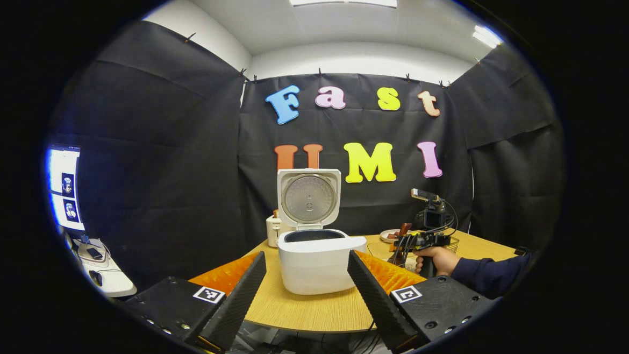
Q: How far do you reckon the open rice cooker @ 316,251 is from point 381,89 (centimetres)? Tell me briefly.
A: Approximately 135.6 centimeters.
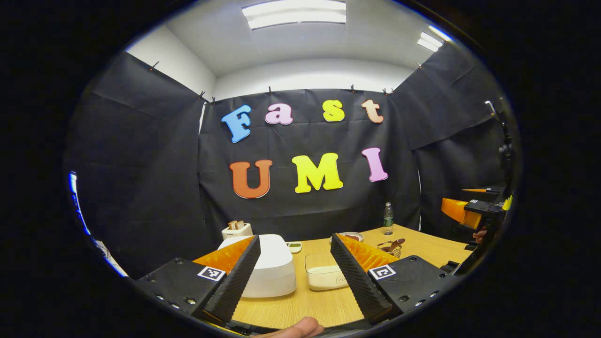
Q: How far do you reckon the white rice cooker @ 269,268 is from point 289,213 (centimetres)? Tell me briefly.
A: Approximately 72.2 centimeters.
